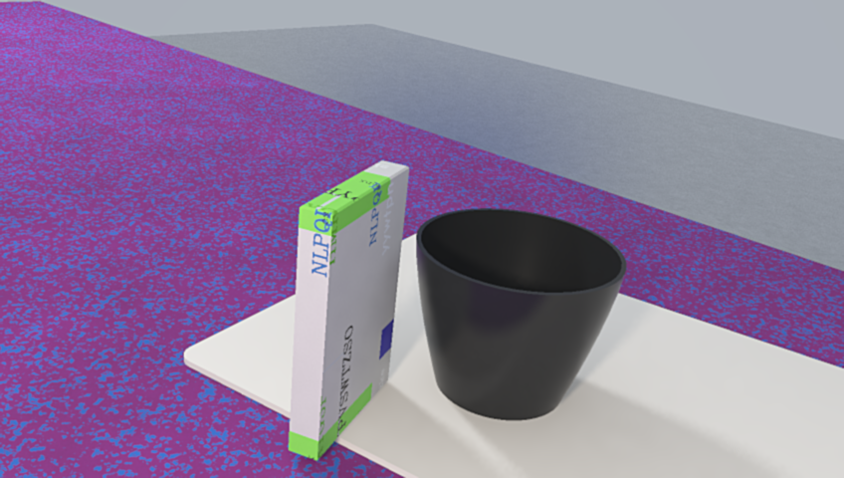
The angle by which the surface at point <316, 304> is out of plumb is 0 deg.
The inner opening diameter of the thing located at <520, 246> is 8.7 centimetres.
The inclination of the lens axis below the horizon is 23 deg.
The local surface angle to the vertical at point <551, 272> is 12 deg.
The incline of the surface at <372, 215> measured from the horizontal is 90 deg.
